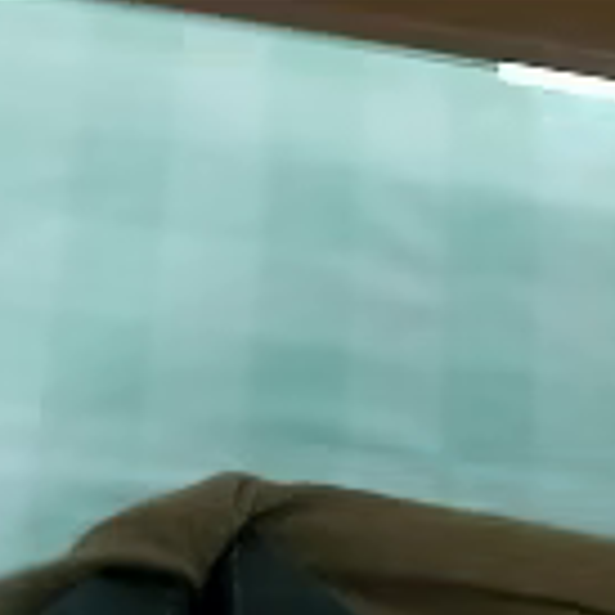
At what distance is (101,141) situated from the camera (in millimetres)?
413

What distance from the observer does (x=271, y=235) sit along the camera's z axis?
418mm

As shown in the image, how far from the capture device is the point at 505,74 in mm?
456

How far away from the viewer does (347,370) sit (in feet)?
1.354

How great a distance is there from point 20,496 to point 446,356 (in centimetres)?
17.0

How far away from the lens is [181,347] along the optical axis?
39.9 centimetres

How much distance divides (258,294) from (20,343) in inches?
3.58

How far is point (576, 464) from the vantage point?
0.422 metres

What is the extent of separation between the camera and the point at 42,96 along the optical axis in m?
0.413

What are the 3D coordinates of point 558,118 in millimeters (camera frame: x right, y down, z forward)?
(103, -77, 462)

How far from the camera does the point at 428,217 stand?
0.436 metres

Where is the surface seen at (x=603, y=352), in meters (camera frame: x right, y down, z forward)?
(0.118, 0.018, 0.440)

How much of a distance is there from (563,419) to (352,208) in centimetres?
11.6

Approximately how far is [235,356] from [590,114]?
0.184 m

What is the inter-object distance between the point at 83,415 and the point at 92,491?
29 millimetres

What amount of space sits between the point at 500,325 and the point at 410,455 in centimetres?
6.5

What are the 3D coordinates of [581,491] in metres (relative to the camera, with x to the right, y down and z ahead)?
(0.105, 0.071, 0.419)

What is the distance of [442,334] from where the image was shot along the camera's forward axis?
1.396ft
